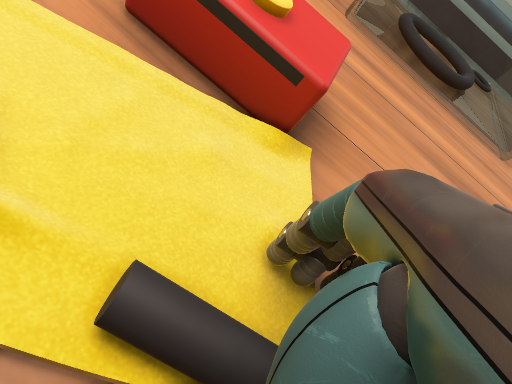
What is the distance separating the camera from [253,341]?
0.513ft

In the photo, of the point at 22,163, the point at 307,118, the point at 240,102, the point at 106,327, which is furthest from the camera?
the point at 307,118

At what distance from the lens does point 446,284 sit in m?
0.07

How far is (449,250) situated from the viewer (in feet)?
0.25

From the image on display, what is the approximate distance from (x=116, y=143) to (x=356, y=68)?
0.33 meters

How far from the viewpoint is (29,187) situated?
0.17 m

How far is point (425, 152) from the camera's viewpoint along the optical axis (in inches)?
17.23

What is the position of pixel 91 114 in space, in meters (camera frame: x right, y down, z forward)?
(-0.082, -0.038, 0.207)

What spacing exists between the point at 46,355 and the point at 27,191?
2.56 inches

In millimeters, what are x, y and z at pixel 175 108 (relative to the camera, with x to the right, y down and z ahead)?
(-47, -49, 247)

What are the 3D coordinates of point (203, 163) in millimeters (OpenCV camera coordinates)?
(-29, -16, 232)

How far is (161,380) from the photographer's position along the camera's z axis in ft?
0.51

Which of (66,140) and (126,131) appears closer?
(66,140)

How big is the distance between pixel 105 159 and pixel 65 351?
0.09 meters

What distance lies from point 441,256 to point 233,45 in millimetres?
221

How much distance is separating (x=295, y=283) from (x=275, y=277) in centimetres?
1.2

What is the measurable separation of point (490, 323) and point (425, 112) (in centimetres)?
49.5

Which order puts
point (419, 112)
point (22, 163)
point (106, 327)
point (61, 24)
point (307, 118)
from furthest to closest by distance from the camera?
point (419, 112) > point (307, 118) > point (61, 24) > point (22, 163) > point (106, 327)

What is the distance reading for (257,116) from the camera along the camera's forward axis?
0.944ft

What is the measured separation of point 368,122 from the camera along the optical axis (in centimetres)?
39.9

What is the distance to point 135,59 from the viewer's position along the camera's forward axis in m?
0.25

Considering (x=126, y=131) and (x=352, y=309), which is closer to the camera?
(x=352, y=309)
